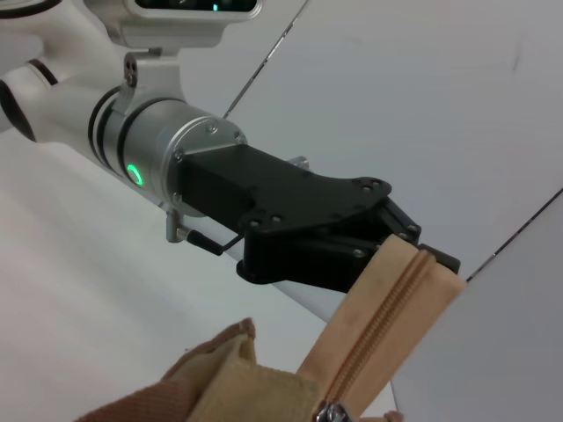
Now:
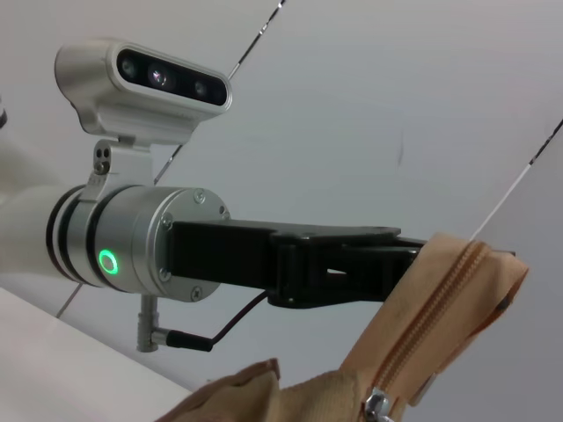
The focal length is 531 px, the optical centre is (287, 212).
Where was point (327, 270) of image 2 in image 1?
moved
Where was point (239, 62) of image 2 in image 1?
out of view
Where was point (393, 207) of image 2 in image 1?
[500, 121]
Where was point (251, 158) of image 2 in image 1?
[346, 62]
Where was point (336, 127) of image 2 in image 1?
[442, 29]
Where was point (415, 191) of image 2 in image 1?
[528, 104]
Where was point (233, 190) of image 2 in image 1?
[325, 95]
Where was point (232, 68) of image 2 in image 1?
out of view
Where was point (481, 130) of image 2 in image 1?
out of view
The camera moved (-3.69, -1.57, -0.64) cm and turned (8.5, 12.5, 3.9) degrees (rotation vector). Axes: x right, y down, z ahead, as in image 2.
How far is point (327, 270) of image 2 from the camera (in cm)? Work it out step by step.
Same point in image 1: it moved, so can't triangulate
Depth by eye ≈ 22.4 cm
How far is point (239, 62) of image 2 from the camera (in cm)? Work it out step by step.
Same point in image 1: out of view, so can't triangulate
Depth by eye ≈ 64.6 cm
